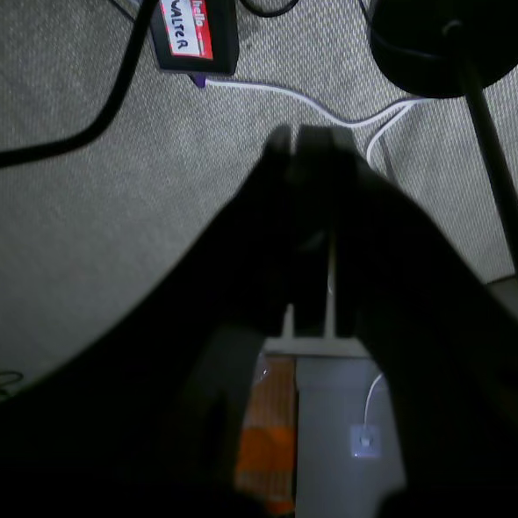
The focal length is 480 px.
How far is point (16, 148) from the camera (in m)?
0.809
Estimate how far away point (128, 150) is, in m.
0.817
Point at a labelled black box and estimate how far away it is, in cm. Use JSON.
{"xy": [192, 29], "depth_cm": 57.0}
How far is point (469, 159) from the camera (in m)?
0.838
